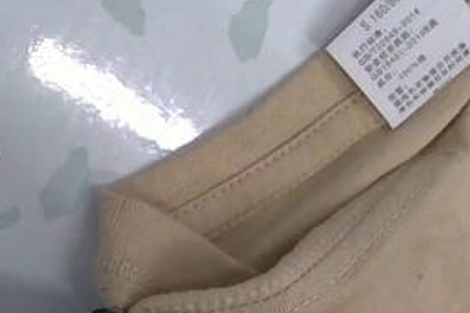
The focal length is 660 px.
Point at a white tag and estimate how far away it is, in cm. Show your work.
Location: (418, 36)
Endpoints: (375, 2), (445, 84)
Apparent size = sqrt((445 - 375)^2 + (84 - 2)^2) = 108 px
Real size: about 2.7 cm
Depth = focal length * real size / apparent size = 660 * 2.7 / 108 = 16.5 cm
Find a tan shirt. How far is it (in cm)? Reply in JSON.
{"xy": [457, 288], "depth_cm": 17.9}
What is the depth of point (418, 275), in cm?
17.3
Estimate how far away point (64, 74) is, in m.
0.142
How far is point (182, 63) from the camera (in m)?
0.151
